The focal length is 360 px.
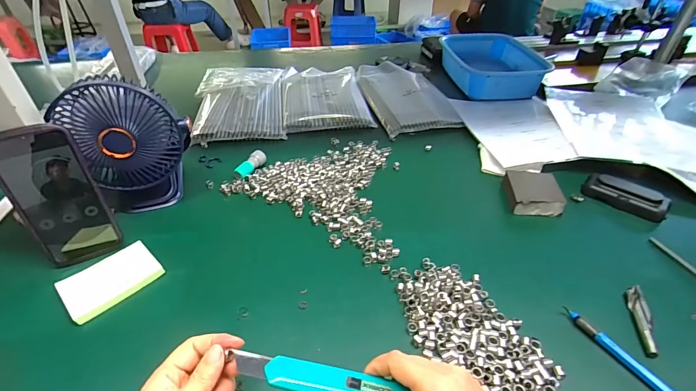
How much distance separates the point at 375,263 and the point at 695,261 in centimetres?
47.8

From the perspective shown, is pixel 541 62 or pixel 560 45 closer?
pixel 541 62

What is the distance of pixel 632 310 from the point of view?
0.40 metres

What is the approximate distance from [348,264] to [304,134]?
1.139 feet

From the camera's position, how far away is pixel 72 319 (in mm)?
377

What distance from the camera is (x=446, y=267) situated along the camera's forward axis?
1.408ft

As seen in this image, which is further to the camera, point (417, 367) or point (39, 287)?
point (39, 287)

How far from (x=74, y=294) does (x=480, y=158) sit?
61.8cm

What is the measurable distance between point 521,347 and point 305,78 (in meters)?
0.76

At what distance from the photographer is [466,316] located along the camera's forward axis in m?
0.38

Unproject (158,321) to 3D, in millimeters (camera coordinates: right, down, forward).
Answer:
(-205, 136, 385)

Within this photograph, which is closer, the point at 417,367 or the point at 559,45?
the point at 417,367

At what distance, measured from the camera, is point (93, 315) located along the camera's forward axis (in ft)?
1.26

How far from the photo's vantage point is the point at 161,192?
1.751ft

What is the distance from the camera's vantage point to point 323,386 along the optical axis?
267 mm

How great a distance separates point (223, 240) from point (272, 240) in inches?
2.54

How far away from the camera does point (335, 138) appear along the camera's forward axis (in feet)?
2.24

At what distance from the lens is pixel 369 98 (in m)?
0.81

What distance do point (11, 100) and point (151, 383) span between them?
32.2 cm

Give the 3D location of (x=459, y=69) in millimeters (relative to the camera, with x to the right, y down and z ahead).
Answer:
(270, -305, 866)

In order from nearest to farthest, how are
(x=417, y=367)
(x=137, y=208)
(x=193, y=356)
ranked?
(x=417, y=367)
(x=193, y=356)
(x=137, y=208)

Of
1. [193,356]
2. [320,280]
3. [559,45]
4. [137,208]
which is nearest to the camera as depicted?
[193,356]

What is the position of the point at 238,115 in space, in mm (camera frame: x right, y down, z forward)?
(-225, -164, 732)
